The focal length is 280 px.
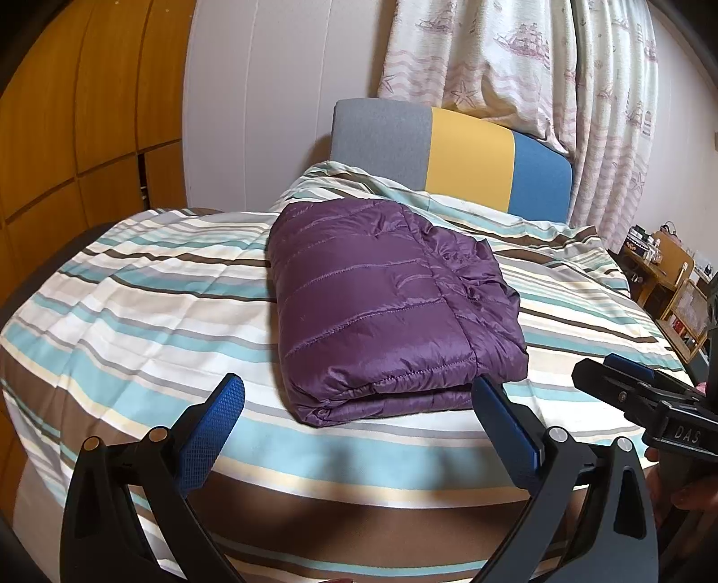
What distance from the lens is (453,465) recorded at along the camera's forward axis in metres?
0.189

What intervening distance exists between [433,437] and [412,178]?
3.210 feet

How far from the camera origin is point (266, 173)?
1.329m

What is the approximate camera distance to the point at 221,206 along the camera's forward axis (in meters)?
1.462

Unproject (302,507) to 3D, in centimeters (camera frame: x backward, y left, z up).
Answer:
(-15.3, 4.0, -14.7)

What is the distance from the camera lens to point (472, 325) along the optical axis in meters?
0.212

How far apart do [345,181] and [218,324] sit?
734 millimetres

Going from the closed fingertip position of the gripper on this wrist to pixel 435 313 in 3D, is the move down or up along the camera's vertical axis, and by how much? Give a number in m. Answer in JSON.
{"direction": "up", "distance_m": 0.024}

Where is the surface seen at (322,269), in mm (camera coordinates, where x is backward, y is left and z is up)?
(-247, 33, 27)

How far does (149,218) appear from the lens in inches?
20.25

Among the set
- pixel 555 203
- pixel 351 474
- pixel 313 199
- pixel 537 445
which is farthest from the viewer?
pixel 555 203

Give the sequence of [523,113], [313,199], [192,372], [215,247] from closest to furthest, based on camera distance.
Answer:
1. [192,372]
2. [215,247]
3. [313,199]
4. [523,113]

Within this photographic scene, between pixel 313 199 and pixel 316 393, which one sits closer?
pixel 316 393

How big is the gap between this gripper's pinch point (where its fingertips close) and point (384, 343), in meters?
0.063

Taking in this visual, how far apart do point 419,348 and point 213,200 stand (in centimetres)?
167.7

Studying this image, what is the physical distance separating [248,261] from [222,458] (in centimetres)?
30.9

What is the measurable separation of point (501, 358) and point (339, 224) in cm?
21.8

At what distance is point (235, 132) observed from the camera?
119.4 cm

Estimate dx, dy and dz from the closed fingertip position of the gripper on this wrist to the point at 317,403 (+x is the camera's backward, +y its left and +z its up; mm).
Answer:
(-61, 30, -41)

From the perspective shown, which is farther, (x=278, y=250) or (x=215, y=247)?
(x=215, y=247)

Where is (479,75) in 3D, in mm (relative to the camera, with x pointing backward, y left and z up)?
(-808, -516, 961)

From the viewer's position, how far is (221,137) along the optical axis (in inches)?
47.47

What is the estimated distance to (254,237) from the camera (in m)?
0.474

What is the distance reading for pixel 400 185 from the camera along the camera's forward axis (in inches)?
37.94

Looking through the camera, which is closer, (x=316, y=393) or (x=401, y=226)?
(x=316, y=393)

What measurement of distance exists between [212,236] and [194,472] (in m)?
0.497

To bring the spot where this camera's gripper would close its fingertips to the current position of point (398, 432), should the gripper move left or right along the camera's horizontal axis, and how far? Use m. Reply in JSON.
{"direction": "right", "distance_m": 0.033}
